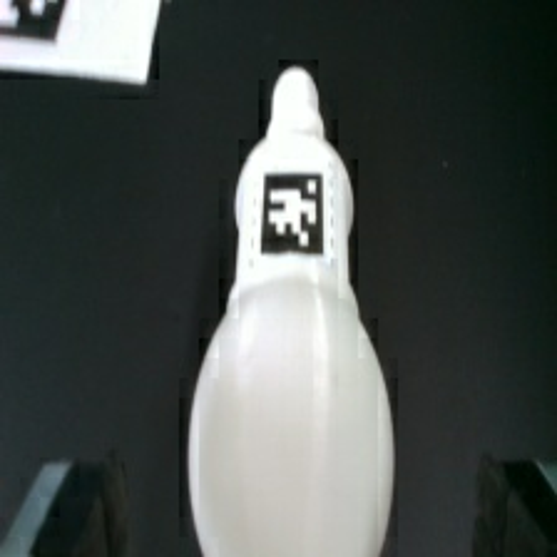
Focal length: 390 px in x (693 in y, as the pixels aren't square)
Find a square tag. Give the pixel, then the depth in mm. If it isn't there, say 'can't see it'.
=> (297, 215), 126 millimetres
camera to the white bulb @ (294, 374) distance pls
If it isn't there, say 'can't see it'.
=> about 101 millimetres
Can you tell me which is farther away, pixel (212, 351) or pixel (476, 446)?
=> pixel (476, 446)
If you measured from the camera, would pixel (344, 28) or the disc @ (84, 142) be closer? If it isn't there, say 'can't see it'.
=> can't see it
